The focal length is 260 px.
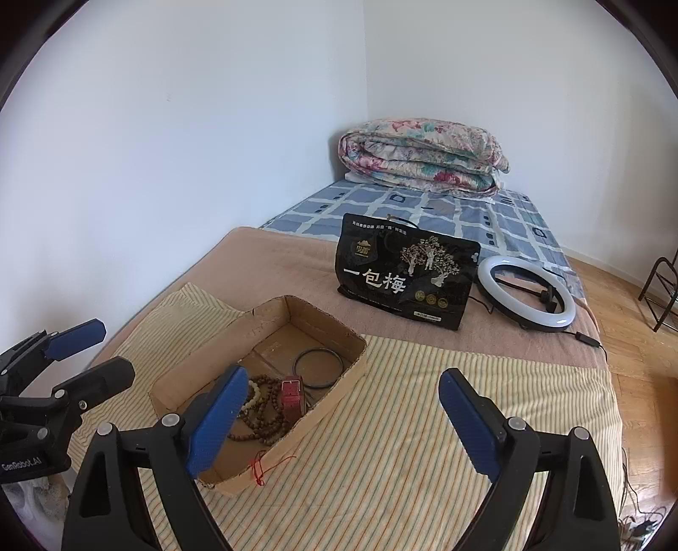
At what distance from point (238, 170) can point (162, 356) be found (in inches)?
21.49

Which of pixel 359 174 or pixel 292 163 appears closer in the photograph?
pixel 292 163

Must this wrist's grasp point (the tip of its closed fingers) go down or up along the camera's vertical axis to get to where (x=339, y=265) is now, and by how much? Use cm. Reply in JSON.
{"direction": "up", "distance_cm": 8.7}

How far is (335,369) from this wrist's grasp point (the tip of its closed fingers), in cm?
23.6

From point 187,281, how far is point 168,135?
35.2 centimetres

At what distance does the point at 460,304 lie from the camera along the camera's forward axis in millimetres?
374

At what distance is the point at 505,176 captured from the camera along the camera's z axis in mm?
1193

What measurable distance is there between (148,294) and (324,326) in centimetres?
45.0

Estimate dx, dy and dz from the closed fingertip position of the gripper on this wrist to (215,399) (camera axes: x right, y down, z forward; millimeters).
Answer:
(-47, 2, -47)

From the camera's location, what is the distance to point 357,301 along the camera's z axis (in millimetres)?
476

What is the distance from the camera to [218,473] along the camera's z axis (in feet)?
0.755

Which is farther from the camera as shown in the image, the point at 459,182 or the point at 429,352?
the point at 459,182

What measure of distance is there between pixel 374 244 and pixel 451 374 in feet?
1.136

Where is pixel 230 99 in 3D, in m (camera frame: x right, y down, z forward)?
(-0.301, -0.530, 0.514)

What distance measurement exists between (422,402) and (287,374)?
18.6 centimetres

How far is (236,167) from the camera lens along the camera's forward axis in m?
0.640

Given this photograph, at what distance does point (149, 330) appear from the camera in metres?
0.410

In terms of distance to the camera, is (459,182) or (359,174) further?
(359,174)

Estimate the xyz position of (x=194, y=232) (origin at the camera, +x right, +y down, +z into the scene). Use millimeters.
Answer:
(-376, -158, 583)

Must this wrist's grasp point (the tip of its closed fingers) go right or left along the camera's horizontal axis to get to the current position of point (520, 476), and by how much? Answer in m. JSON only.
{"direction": "right", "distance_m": 0.047}

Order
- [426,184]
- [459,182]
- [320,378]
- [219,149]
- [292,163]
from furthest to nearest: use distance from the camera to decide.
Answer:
[426,184]
[459,182]
[292,163]
[219,149]
[320,378]

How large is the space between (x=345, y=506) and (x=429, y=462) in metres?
0.109

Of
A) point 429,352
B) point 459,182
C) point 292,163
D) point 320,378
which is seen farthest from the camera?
point 459,182

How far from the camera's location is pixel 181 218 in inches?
20.87

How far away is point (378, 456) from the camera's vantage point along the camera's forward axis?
0.259 m

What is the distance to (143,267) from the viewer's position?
0.465 metres

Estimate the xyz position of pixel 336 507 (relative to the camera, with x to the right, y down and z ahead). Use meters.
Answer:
(-0.005, 0.229, 0.212)
